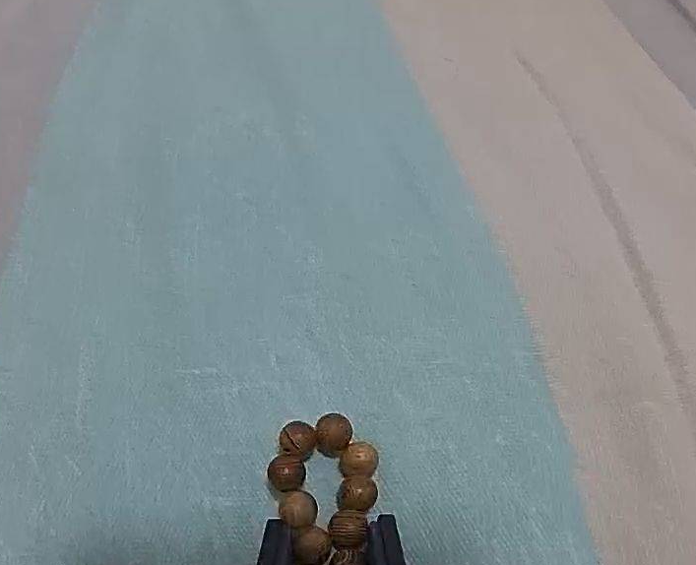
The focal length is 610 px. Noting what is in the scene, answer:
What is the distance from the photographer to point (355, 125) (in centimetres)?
20.8

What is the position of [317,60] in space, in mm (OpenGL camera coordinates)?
(-12, 91, -236)

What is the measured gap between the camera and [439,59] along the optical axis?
0.244m

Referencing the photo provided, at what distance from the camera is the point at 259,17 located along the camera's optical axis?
0.260 meters

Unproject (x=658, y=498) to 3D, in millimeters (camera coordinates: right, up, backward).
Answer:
(77, -49, -127)

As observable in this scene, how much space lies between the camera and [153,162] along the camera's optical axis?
0.620 feet

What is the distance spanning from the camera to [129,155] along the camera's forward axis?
0.628ft

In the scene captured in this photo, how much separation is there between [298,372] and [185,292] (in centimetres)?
3.9

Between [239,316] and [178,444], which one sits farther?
[239,316]

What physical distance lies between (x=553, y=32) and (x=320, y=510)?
0.858ft

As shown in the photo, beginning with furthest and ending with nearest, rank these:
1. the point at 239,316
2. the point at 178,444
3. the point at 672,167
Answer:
the point at 672,167 → the point at 239,316 → the point at 178,444

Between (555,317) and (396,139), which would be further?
(396,139)

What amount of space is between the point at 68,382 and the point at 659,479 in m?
0.148

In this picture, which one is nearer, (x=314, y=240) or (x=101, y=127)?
(x=314, y=240)

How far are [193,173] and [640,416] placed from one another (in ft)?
0.487

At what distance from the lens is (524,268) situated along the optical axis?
0.171 meters

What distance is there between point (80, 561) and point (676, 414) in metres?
0.151

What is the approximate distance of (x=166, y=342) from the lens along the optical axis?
0.145 m

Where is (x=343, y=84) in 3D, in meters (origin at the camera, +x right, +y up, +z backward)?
(-0.001, 0.077, -0.225)

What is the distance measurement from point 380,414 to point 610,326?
0.240 ft

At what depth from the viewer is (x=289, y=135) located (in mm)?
202

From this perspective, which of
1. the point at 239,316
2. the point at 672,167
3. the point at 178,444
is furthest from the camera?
the point at 672,167

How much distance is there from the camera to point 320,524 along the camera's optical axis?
11.8cm
